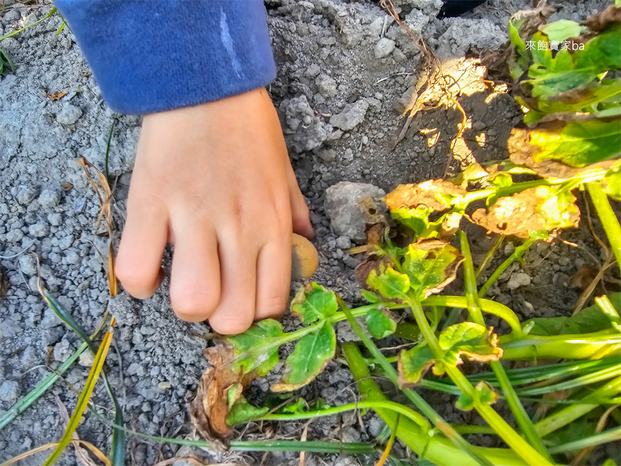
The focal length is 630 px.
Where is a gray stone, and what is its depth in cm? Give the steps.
Position in the image: (349, 207)
Edges: (343, 235), (355, 182)
Span in the image = √((355 - 343)² + (235 - 182)²) = 54 px
True span ≈ 2.6 cm
Depth = focal length · true span / span in the image = 630 · 2.6 / 54 = 30.3 cm
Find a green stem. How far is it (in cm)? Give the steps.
Position in the image: (496, 364)
Edges: (459, 232), (548, 459)
Span in the image = √((548 - 459)² + (459 - 232)²) = 244 px
True span ≈ 10.2 cm
Depth = focal length · true span / span in the image = 630 · 10.2 / 244 = 26.3 cm
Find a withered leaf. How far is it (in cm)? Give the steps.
Position in the image: (529, 212)
Edges: (472, 219), (577, 207)
Span in the image = √((577 - 472)² + (219 - 207)²) = 106 px
True span ≈ 4.4 cm
Depth = focal length · true span / span in the image = 630 · 4.4 / 106 = 26.2 cm
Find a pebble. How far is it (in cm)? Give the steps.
Position in the image: (350, 115)
Edges: (335, 126), (368, 102)
Span in the image = √((368 - 335)² + (126 - 102)²) = 41 px
True span ≈ 2.1 cm
Depth = focal length · true span / span in the image = 630 · 2.1 / 41 = 32.3 cm
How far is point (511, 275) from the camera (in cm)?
32.2
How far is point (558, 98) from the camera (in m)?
0.273
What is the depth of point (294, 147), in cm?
33.2
